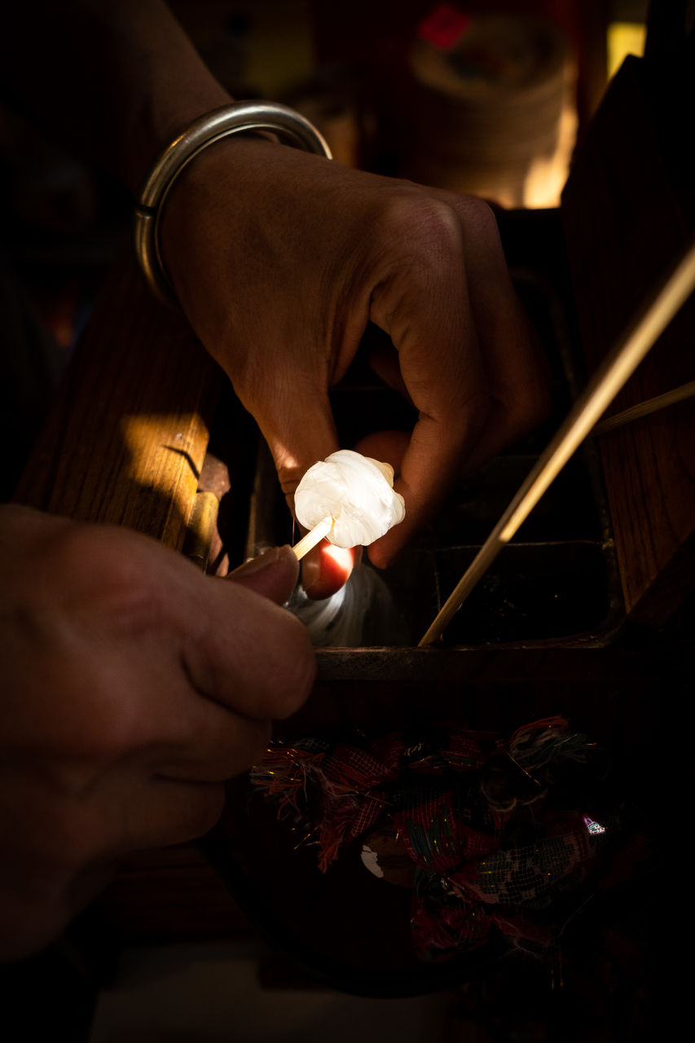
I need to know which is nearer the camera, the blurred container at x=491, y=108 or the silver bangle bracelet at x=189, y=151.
The silver bangle bracelet.
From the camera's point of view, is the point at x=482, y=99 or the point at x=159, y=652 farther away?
The point at x=482, y=99.
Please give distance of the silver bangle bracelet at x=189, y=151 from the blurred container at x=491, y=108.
0.450 m.
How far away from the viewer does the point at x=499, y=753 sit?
0.277 m.
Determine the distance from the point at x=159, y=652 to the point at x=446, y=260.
0.153 m.
